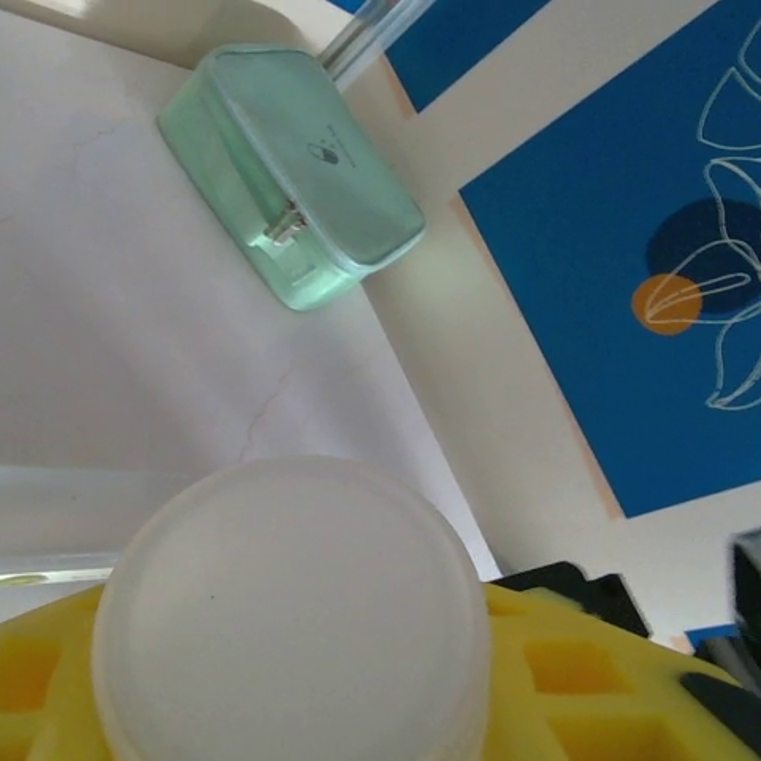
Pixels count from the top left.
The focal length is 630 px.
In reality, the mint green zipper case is 24.7 cm wide.
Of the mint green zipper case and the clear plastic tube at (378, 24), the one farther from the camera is the clear plastic tube.
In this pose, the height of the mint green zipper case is 9.3 cm.
